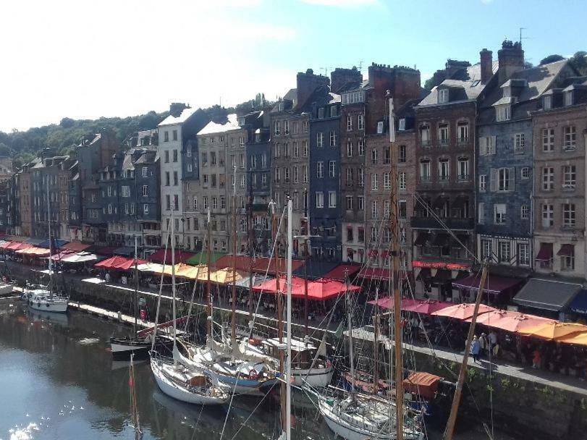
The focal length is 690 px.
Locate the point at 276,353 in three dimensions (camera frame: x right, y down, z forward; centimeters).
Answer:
(-97, 777, 3993)

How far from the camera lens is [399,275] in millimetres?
20608

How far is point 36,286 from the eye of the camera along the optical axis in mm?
76127

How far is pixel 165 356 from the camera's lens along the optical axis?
1845 inches

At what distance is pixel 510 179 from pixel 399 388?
27.3 meters

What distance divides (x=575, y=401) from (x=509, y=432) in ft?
11.8

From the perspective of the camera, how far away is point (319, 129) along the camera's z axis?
58.2 m

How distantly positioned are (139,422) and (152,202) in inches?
1792

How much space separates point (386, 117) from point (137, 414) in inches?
1214

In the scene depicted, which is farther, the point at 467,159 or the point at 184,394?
the point at 467,159

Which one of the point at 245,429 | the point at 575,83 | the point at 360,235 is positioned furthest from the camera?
the point at 360,235

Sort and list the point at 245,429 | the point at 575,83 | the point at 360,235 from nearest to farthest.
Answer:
the point at 245,429 → the point at 575,83 → the point at 360,235

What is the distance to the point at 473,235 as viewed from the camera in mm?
46530

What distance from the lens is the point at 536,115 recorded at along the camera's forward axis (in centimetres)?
4191

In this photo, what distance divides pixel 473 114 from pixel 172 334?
2583cm

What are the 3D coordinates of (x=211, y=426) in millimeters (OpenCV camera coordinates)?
(-4306, 10877, 36022)

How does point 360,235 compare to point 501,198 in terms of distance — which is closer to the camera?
point 501,198

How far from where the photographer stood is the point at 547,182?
137 ft

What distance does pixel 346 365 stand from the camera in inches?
1548

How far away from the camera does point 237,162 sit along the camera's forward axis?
67189 millimetres

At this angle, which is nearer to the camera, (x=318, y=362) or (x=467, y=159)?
(x=318, y=362)

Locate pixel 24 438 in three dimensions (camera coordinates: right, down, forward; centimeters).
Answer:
(-1386, 1124, 3498)

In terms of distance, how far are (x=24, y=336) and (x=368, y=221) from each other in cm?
3068
